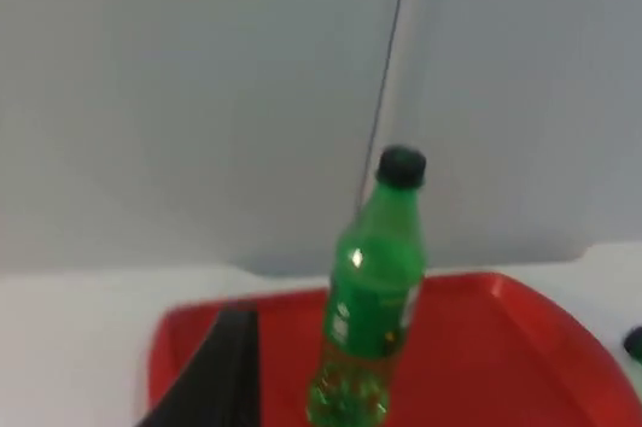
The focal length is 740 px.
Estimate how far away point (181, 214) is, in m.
0.678
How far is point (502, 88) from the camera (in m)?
0.682
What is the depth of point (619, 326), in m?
0.718
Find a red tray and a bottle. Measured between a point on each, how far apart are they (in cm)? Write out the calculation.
Red tray: pixel (497, 357), depth ≈ 65.3 cm
Bottle: pixel (379, 264), depth ≈ 46.9 cm
Difference across the image ≈ 16.8 cm
Depth difference = 65.3 − 46.9 = 18.4 cm
Total distance = √(difference across the image² + depth difference²) = √(16.8² + 18.4²) = 24.9 cm
